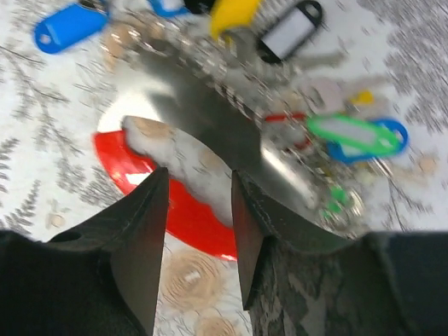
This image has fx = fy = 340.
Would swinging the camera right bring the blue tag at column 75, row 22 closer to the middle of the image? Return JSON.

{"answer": "no"}

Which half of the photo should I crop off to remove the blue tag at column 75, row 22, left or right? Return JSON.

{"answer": "left"}

